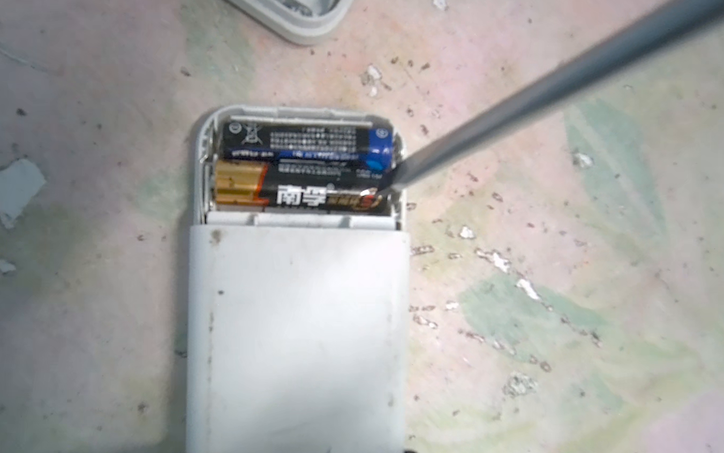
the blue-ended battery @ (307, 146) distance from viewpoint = 8.9 centimetres.
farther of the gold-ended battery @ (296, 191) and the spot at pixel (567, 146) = The spot at pixel (567, 146).
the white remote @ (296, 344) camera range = 8.0 centimetres.
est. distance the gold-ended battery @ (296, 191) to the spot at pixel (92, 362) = 6.8 centimetres.
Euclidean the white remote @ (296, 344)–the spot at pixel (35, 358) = 6.9 centimetres.
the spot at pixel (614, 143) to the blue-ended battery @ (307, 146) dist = 10.0 centimetres.
